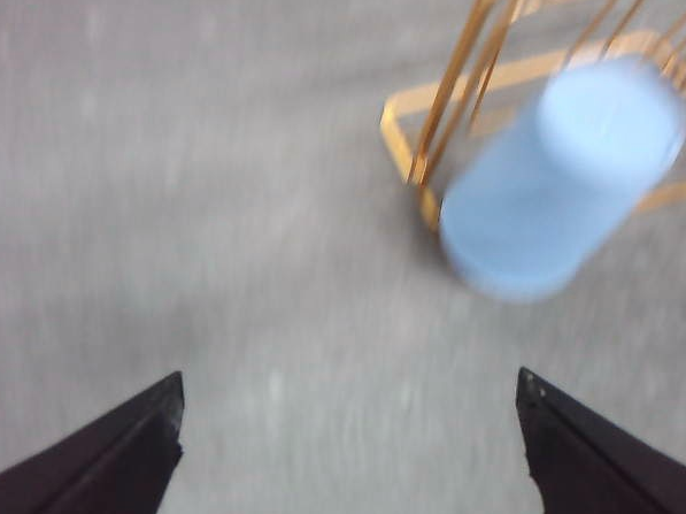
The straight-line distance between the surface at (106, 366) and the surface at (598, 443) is 28.7 centimeters.
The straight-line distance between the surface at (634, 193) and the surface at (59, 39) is 39.0 centimeters.
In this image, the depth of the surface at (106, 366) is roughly 31.0 centimeters.
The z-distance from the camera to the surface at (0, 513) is 7.3 centimeters.
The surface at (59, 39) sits 38.5 centimeters from the camera.
